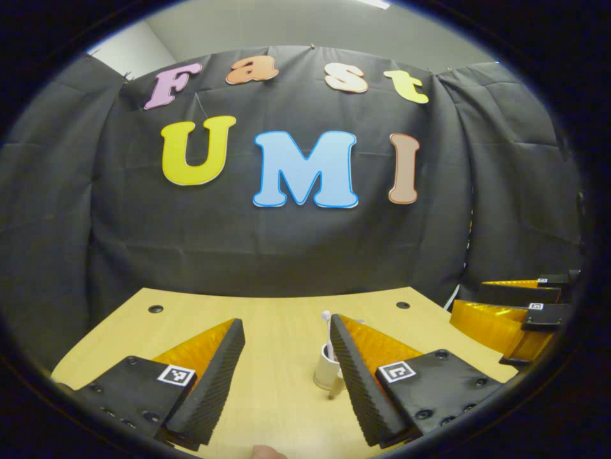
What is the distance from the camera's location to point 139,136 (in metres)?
0.60

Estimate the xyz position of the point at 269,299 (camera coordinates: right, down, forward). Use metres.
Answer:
(-0.139, 0.314, 0.755)

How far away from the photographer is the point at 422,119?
0.75 m

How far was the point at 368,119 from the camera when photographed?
2.498ft

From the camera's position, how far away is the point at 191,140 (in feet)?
2.18

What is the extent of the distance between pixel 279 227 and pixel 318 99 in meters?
0.67

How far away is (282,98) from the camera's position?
70.0 centimetres

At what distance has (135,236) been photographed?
65.7 cm

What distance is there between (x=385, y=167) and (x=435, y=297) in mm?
820

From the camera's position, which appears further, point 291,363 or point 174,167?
point 174,167

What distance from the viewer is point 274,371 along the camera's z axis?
35.8cm

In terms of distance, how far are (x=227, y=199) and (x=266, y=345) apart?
0.58m

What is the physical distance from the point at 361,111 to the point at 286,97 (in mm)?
341

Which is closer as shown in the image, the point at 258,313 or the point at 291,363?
the point at 291,363

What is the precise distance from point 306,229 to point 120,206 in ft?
2.77

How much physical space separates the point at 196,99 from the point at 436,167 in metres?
1.16

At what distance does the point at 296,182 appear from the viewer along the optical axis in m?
0.75

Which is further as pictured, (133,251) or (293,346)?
(133,251)

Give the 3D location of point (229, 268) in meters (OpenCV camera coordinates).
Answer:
(-0.300, 0.174, 0.753)

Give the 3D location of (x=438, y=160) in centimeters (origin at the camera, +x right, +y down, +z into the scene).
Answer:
(65.8, -38.3, 79.0)

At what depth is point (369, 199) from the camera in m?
0.81
